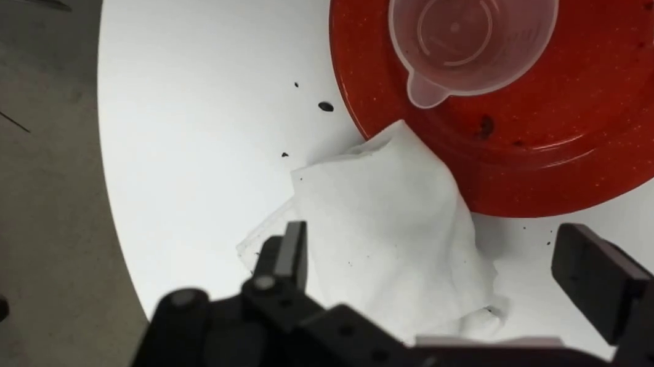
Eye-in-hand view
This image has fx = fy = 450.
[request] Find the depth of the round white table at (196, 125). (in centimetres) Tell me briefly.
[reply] 37.2cm or so.
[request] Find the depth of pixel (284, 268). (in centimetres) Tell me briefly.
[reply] 12.6cm or so.
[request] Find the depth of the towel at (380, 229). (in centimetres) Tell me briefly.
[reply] 31.2cm or so.
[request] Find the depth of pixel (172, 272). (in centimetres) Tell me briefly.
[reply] 40.6cm or so.
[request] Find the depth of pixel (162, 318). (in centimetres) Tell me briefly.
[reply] 10.2cm or so.
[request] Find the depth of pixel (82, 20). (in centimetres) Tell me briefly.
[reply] 117.6cm or so.
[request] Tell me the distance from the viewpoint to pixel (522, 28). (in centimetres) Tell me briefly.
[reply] 26.7cm from the camera.
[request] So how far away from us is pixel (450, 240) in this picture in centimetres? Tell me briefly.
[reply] Close to 29.7cm.
